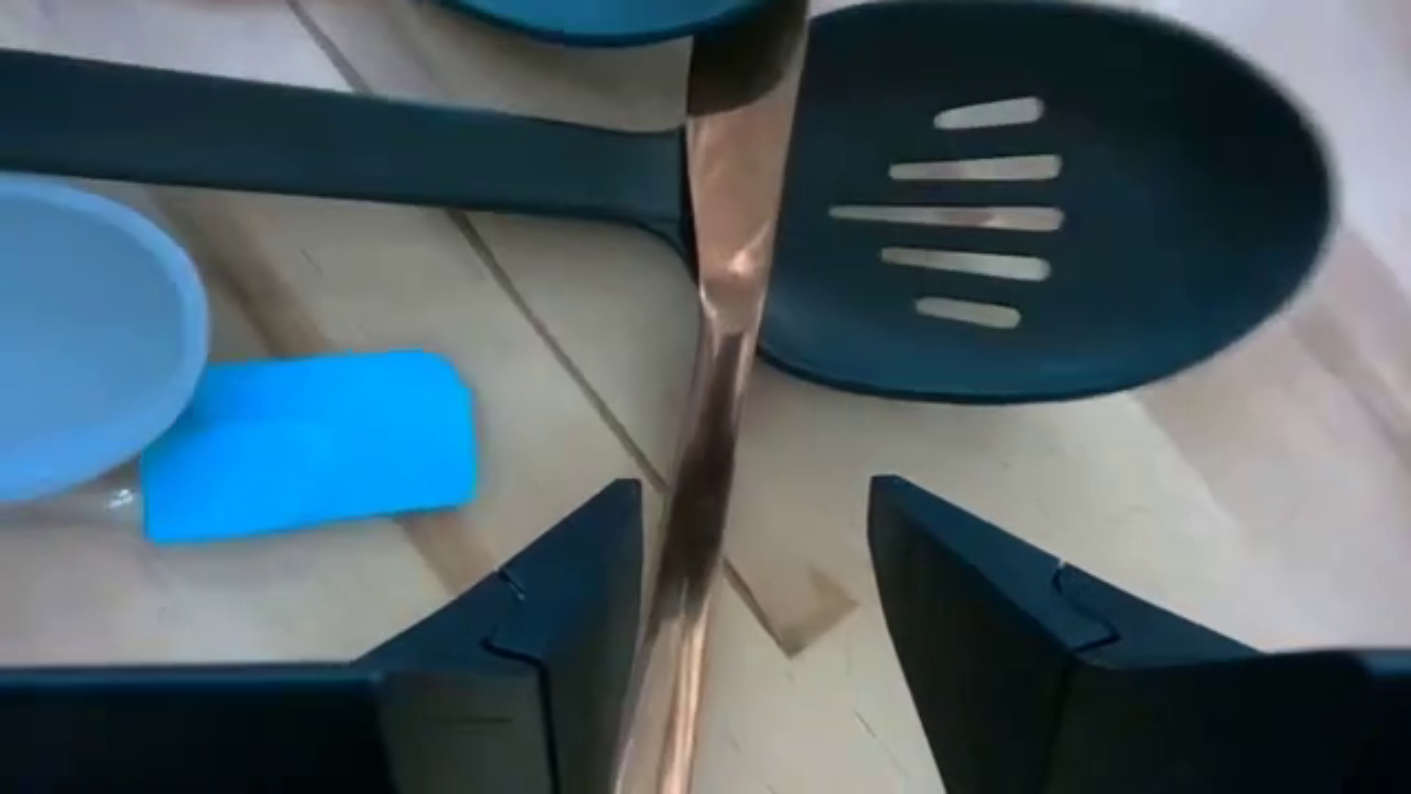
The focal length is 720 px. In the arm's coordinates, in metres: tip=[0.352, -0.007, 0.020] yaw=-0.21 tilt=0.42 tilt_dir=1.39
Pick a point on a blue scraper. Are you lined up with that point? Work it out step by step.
Blue scraper: pixel (309, 442)
Where the gripper would land: (758, 498)
Error right in the image ≈ -0.083 m
Error up in the image ≈ 0.011 m
Image right, in the arm's axes = (cos(yaw), sin(yaw)) = (cos(-0.21), sin(-0.21)) = (0.978, -0.208)
Image up, in the arm's axes = (-sin(yaw), cos(yaw)) = (0.208, 0.978)
Move = error right × image right + error up × image up = -0.083 × (0.978, -0.208) + 0.011 × (0.208, 0.978) = (-0.079, 0.028) m
Goal = tip + move = (0.352, -0.007) + (-0.079, 0.028) = (0.273, 0.021) m
Distance to move = √((-0.079)² + 0.028²) = 0.084 m
Lined up (within 0.02 m)? 0.084 ≥ 0.02, so no
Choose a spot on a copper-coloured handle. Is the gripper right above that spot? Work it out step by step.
Copper-coloured handle: pixel (717, 331)
Where the gripper would land: (758, 498)
Error right in the image ≈ -0.008 m
Error up in the image ≈ 0.031 m
Image right, in the arm's axes = (cos(yaw), sin(yaw)) = (cos(-0.21), sin(-0.21)) = (0.978, -0.208)
Image up, in the arm's axes = (-sin(yaw), cos(yaw)) = (0.208, 0.978)
Move = error right × image right + error up × image up = -0.008 × (0.978, -0.208) + 0.031 × (0.208, 0.978) = (-0.001, 0.032) m
Goal = tip + move = (0.352, -0.007) + (-0.001, 0.032) = (0.351, 0.025) m
Distance to move = √((-0.001)² + 0.032²) = 0.032 m
Lined up (within 0.02 m)? 0.032 ≥ 0.02, so no
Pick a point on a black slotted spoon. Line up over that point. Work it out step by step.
Black slotted spoon: pixel (1037, 210)
Where the gripper would land: (758, 498)
Error right in the image ≈ 0.052 m
Error up in the image ≈ 0.054 m
Image right, in the arm's axes = (cos(yaw), sin(yaw)) = (cos(-0.21), sin(-0.21)) = (0.978, -0.208)
Image up, in the arm's axes = (-sin(yaw), cos(yaw)) = (0.208, 0.978)
Move = error right × image right + error up × image up = 0.052 × (0.978, -0.208) + 0.054 × (0.208, 0.978) = (0.062, 0.042) m
Goal = tip + move = (0.352, -0.007) + (0.062, 0.042) = (0.414, 0.035) m
Distance to move = √(0.062² + 0.042²) = 0.075 m
Lined up already (within 0.02 m)? 0.075 ≥ 0.02, so no
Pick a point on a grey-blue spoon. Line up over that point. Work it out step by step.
Grey-blue spoon: pixel (80, 331)
Where the gripper would land: (758, 498)
Error right in the image ≈ -0.116 m
Error up in the image ≈ 0.030 m
Image right, in the arm's axes = (cos(yaw), sin(yaw)) = (cos(-0.21), sin(-0.21)) = (0.978, -0.208)
Image up, in the arm's axes = (-sin(yaw), cos(yaw)) = (0.208, 0.978)
Move = error right × image right + error up × image up = -0.116 × (0.978, -0.208) + 0.030 × (0.208, 0.978) = (-0.107, 0.053) m
Goal = tip + move = (0.352, -0.007) + (-0.107, 0.053) = (0.245, 0.046) m
Distance to move = √((-0.107)² + 0.053²) = 0.119 m
Lined up already (within 0.02 m)? 0.119 ≥ 0.02, so no
